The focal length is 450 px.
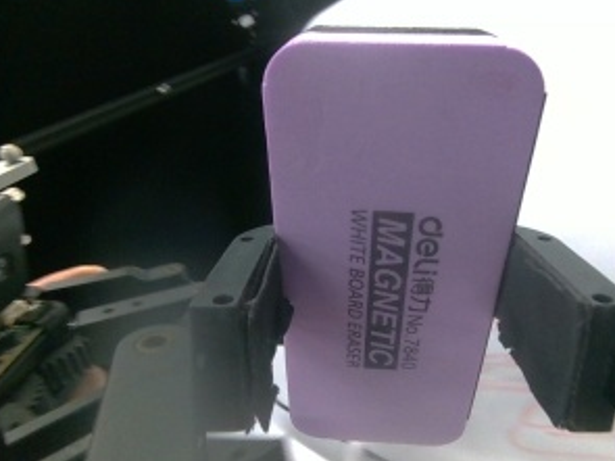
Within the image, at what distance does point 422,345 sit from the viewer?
0.305 ft

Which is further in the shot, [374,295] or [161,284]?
[161,284]

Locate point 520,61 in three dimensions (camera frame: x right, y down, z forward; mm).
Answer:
(34, -27, 70)

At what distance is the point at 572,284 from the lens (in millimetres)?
65

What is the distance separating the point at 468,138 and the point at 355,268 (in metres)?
0.032

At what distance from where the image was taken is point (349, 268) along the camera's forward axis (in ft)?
0.289

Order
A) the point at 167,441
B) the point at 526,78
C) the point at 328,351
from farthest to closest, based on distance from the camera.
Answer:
1. the point at 328,351
2. the point at 526,78
3. the point at 167,441

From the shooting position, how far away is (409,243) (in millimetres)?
84

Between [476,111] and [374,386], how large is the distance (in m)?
0.063

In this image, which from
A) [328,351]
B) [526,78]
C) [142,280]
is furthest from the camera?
[142,280]

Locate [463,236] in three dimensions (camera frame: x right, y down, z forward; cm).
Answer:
(2.9, 0.1, 8.1)

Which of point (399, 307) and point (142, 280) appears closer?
point (399, 307)

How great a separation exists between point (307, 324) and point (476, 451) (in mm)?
140

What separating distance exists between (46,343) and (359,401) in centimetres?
11.6

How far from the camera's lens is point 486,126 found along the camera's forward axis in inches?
2.95

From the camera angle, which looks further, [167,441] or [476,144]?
[476,144]

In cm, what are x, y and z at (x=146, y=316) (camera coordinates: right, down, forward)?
(-5.7, 3.1, 17.0)

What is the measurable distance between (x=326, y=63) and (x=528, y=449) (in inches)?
6.68

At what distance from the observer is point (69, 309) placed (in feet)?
0.587

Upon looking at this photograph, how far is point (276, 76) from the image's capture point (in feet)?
0.264

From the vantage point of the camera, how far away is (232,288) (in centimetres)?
6.9

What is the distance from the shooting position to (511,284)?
0.269ft

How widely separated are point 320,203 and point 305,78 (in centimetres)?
2.2
